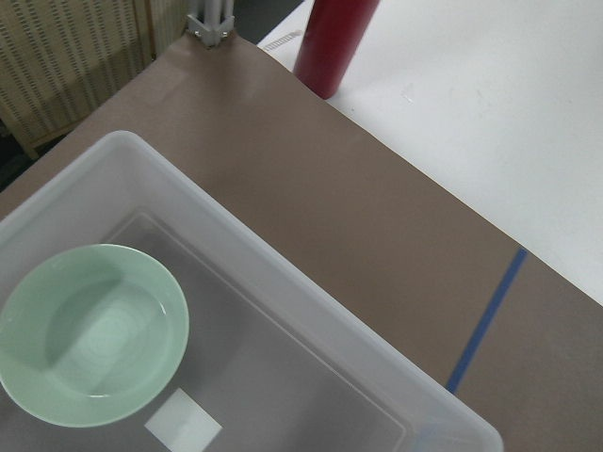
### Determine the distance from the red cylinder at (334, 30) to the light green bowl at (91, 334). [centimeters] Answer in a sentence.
The direct distance between the red cylinder at (334, 30) and the light green bowl at (91, 334) works out to 37.3 cm.

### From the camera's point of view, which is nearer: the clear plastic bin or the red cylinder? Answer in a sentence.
Checking the clear plastic bin against the red cylinder, the one with less depth is the clear plastic bin.

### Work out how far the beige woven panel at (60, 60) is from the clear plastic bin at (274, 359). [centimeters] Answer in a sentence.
From the beige woven panel at (60, 60) to the clear plastic bin at (274, 359) it is 98.4 cm.

